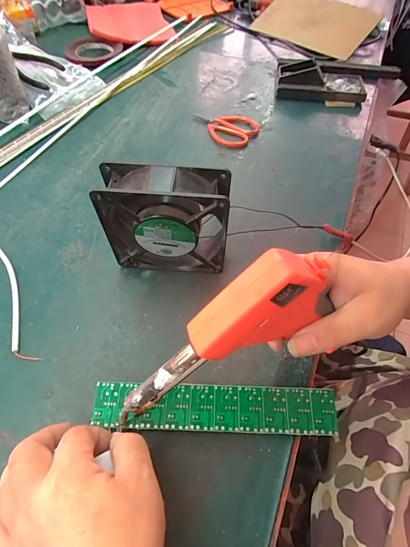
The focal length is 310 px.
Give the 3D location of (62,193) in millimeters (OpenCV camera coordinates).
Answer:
(-197, -111, 426)

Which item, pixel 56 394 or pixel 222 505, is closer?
pixel 222 505

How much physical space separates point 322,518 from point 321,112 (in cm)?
57.7

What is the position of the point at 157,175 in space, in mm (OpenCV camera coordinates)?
(-41, -85, 268)

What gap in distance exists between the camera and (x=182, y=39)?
2.319 ft

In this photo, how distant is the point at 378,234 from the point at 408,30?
0.704 m

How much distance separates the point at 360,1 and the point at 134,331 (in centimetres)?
119.1

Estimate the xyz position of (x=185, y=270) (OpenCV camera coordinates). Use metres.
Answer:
(-0.023, -0.004, 0.356)

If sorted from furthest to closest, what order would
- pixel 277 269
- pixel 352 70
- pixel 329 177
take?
pixel 352 70
pixel 329 177
pixel 277 269

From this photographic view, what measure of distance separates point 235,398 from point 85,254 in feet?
0.779

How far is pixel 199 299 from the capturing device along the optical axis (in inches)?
13.25

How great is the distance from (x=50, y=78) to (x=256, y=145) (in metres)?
0.401

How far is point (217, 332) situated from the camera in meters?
0.187

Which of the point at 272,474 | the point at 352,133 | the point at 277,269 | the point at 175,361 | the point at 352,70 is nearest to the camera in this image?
the point at 277,269

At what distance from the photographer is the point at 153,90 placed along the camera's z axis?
0.582 meters

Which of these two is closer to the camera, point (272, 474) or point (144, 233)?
point (272, 474)

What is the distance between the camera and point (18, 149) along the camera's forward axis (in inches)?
18.74

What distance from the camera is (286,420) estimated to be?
25.6 cm

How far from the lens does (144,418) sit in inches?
10.10

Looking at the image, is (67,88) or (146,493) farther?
(67,88)

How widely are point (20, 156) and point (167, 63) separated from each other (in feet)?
1.263

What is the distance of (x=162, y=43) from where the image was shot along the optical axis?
68.0 centimetres

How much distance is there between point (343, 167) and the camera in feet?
1.517
